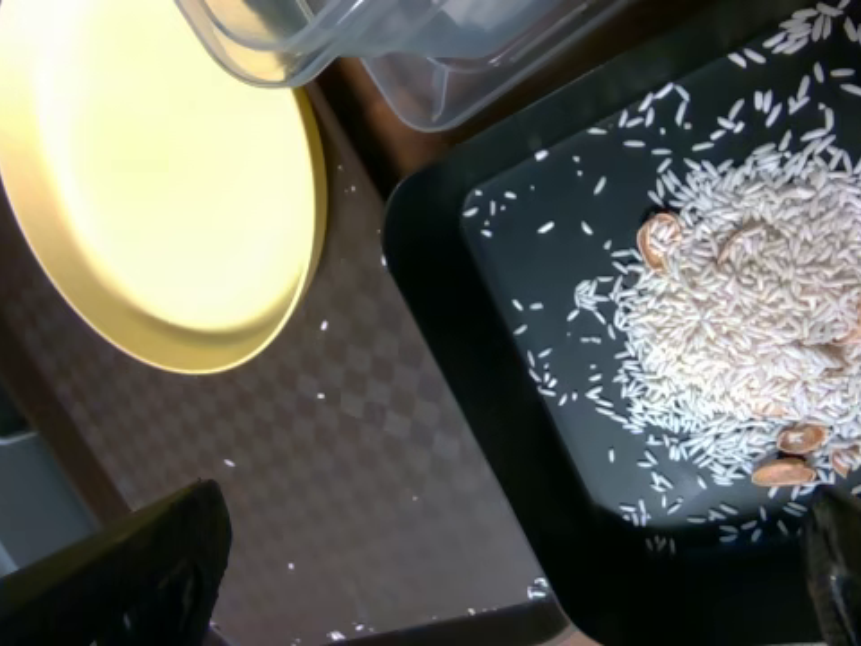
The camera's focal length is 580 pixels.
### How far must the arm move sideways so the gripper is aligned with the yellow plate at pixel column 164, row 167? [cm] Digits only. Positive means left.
16

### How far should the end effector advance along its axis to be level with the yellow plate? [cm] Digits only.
20

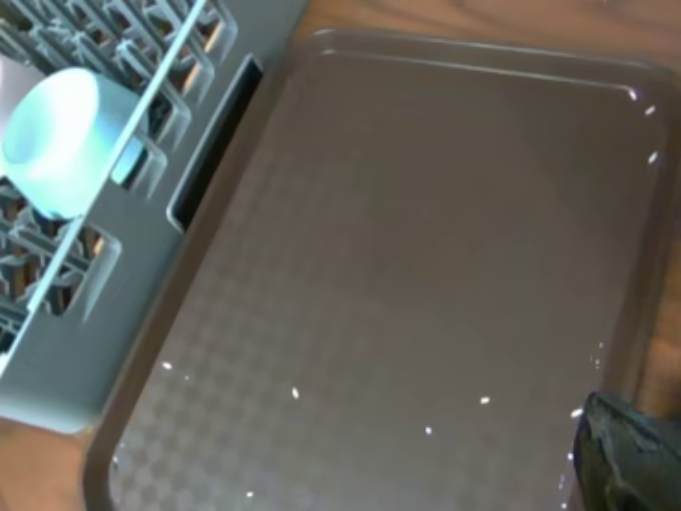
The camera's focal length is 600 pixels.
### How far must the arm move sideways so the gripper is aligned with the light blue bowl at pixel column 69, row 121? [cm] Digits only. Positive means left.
14

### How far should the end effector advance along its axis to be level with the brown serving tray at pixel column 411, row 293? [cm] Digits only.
26

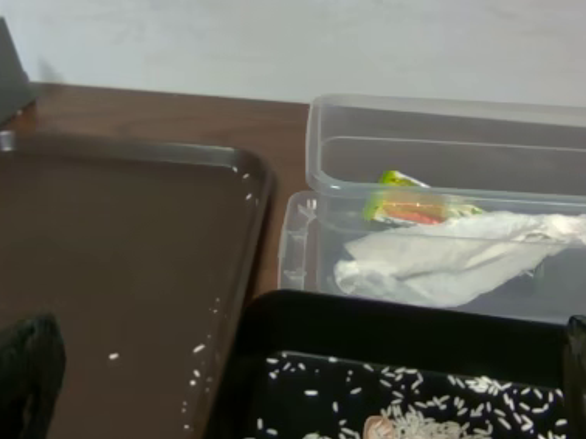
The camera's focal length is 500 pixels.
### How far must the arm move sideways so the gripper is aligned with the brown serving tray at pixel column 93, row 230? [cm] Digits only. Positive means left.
16

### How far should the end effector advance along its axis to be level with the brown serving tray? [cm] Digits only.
26

